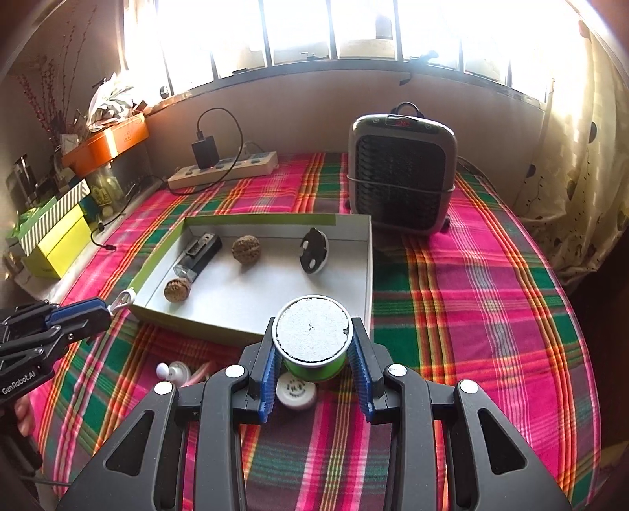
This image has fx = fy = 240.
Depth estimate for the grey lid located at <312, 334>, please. 9.7 cm
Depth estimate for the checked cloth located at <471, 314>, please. 18.3 cm
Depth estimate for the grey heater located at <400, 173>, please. 21.9 cm
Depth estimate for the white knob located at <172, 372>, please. 15.3 cm
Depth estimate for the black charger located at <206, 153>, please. 43.8 cm
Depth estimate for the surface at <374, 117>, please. 20.5 cm
